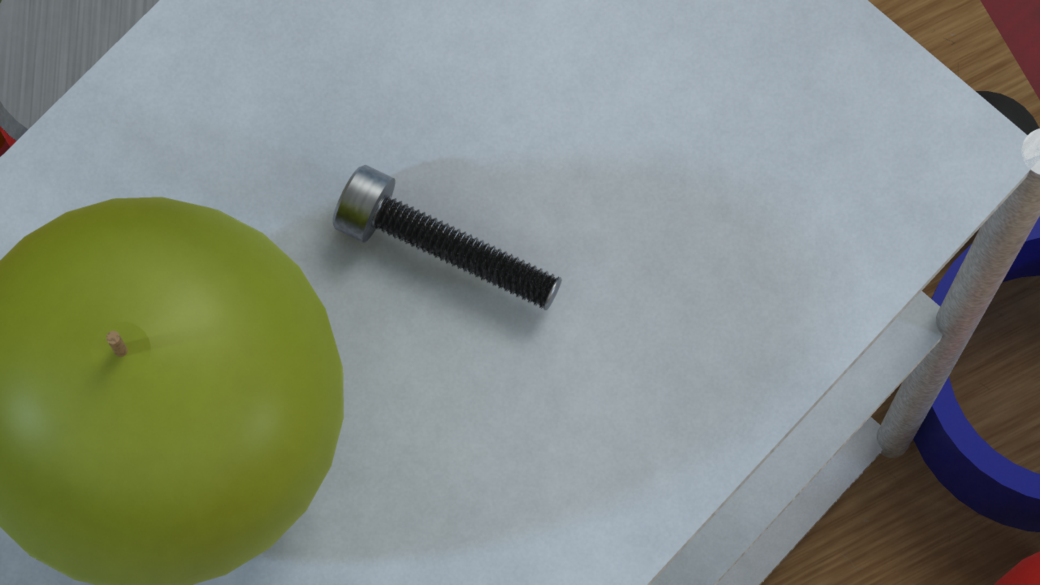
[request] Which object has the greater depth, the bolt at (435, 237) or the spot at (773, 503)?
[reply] The spot at (773, 503)
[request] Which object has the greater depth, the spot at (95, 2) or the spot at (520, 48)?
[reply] The spot at (95, 2)
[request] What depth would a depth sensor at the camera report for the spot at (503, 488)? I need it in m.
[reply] 0.615 m
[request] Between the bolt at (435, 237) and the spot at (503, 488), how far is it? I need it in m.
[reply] 0.055 m
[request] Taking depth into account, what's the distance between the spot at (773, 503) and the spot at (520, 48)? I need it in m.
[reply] 0.177 m
